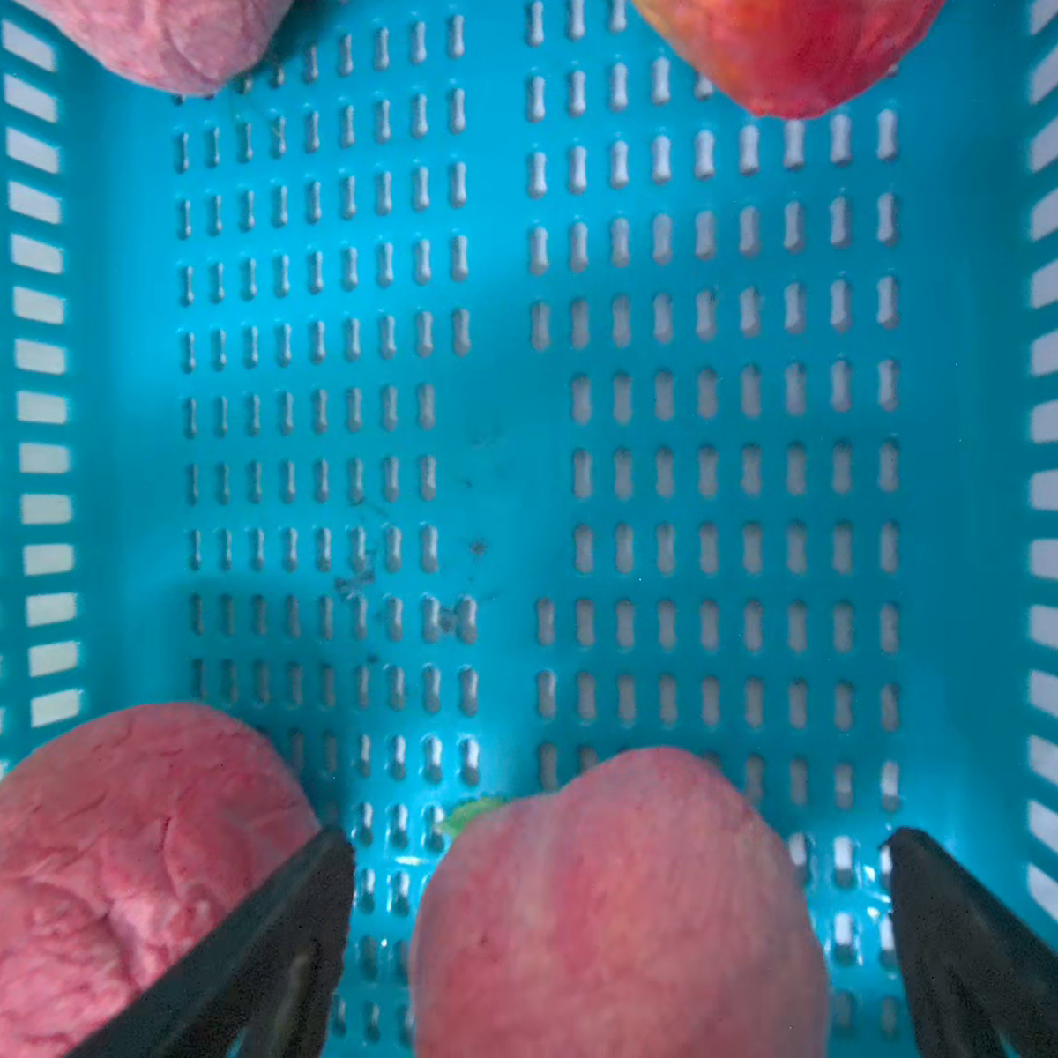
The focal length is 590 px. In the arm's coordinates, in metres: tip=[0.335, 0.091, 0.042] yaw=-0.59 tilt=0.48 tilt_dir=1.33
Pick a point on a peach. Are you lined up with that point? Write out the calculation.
Peach: pixel (621, 915)
Spot straight below the gripper: (615, 863)
Offset right in the image ≈ 0.003 m
Offset up in the image ≈ 0.001 m
Image right, in the arm's axes = (cos(yaw), sin(yaw)) = (cos(-0.59), sin(-0.59)) = (0.831, -0.556)
Image up, in the arm's axes = (-sin(yaw), cos(yaw)) = (0.556, 0.831)
Move = offset right × image right + offset up × image up = 0.003 × (0.831, -0.556) + 0.001 × (0.556, 0.831) = (0.003, -0.001) m
Target = tip + move = (0.335, 0.091) + (0.003, -0.001) = (0.338, 0.090) m
Length of the move = √(0.003² + (-0.001)²) = 0.003 m
Lined up (within 0.02 m)? 0.003 < 0.02, so yes
